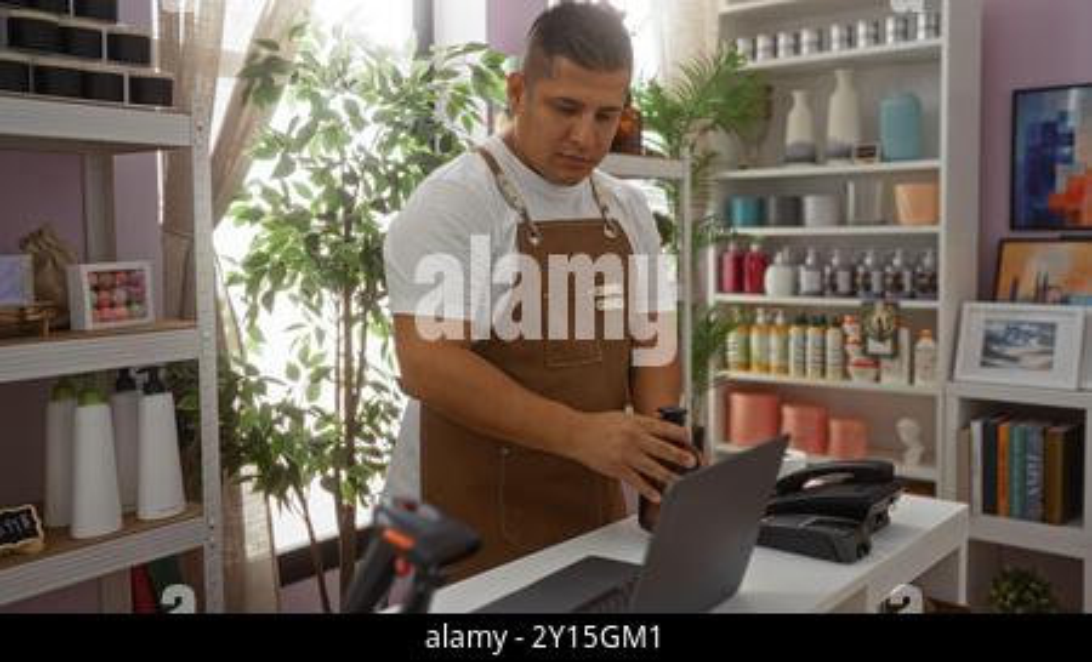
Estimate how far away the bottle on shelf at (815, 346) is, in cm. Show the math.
Opposite edges: (816, 320), (813, 379)
Actual size ≈ 22.3 cm
Apparent size = √((816 − 813)² + (379 − 320)²) = 59 px
Focal length ≈ 1010 px
Distance = focal length × actual size ÷ apparent size = 1010 × 22.3 ÷ 59 = 381.7 cm
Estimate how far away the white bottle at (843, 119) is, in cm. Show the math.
Opposite edges: (843, 68), (843, 160)
Actual size ≈ 34.3 cm
Apparent size = 160 − 68 = 92 px
Distance = focal length × actual size ÷ apparent size = 1010 × 34.3 ÷ 92 = 376.6 cm
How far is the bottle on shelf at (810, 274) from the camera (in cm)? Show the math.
Opposite edges: (810, 247), (810, 296)
Actual size ≈ 18.5 cm
Apparent size = 296 − 247 = 49 px
Distance = focal length × actual size ÷ apparent size = 1010 × 18.5 ÷ 49 = 381.3 cm
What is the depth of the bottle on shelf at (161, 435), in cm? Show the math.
Opposite edges: (158, 368), (158, 520)
Actual size ≈ 30.4 cm
Apparent size = 520 − 368 = 152 px
Distance = focal length × actual size ÷ apparent size = 1010 × 30.4 ÷ 152 = 202.0 cm
